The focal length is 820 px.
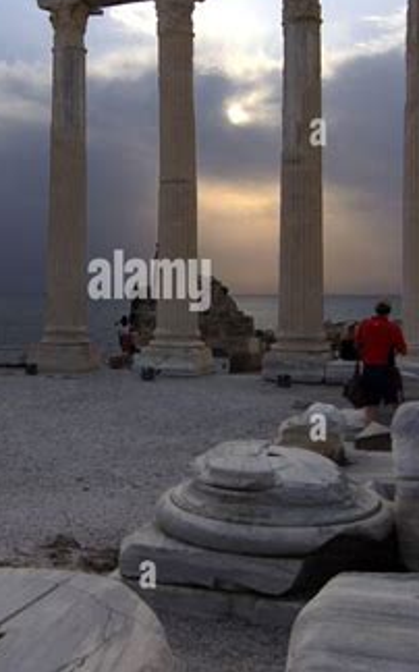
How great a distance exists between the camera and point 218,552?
16.8 feet

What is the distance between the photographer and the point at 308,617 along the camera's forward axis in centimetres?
248

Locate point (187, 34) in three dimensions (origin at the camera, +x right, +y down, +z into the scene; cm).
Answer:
(-55, -728, 1987)

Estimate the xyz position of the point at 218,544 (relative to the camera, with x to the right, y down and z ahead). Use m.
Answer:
(0.05, 1.28, 5.09)

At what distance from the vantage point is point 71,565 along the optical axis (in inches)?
225

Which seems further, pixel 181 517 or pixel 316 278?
pixel 316 278

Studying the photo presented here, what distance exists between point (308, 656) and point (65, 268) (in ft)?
62.7

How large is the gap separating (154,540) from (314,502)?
1055 mm

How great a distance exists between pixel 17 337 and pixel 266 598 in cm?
6966

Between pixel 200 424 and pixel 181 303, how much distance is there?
753cm

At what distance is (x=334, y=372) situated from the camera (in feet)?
57.0

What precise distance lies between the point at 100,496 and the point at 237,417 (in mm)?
5319

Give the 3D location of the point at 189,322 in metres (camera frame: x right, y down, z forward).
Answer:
(-0.49, -0.32, 19.58)

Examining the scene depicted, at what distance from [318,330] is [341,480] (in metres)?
13.5

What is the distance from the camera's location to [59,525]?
22.1ft

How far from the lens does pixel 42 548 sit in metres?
6.07

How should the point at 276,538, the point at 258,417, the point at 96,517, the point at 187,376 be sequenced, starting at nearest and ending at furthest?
the point at 276,538 → the point at 96,517 → the point at 258,417 → the point at 187,376

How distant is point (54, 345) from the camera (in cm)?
2024

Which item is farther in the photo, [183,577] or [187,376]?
[187,376]

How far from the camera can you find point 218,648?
461 centimetres

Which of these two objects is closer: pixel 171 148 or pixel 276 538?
pixel 276 538

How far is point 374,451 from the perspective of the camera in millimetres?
8262

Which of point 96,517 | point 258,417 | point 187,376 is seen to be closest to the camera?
point 96,517
